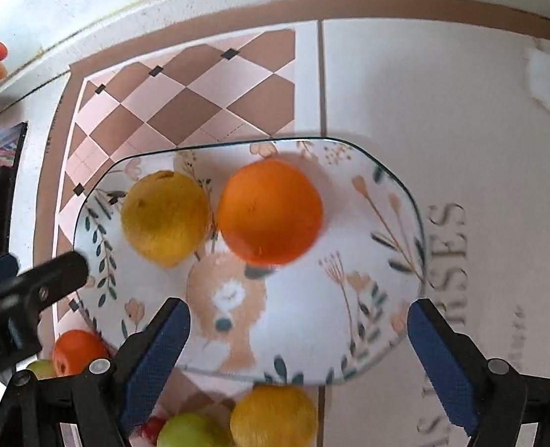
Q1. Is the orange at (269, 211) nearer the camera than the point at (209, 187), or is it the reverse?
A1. The orange at (269, 211)

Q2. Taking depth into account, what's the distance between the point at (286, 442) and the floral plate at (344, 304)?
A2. 9.9cm

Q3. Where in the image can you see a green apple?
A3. (191, 444)

